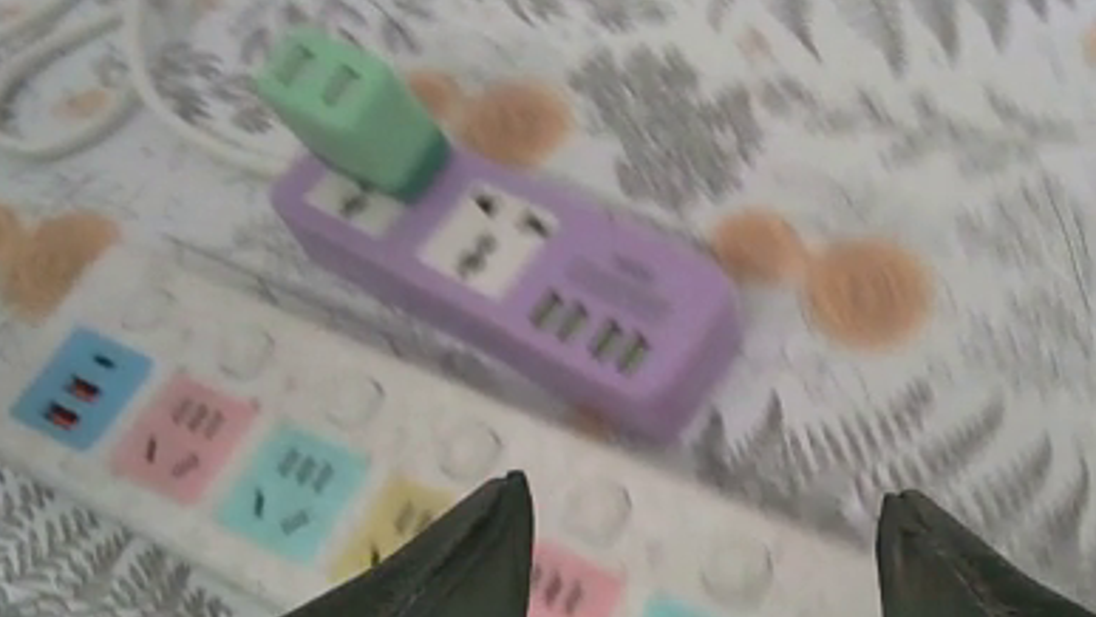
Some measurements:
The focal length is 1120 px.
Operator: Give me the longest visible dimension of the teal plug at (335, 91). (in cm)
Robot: 5.9
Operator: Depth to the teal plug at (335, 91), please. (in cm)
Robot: 32.0
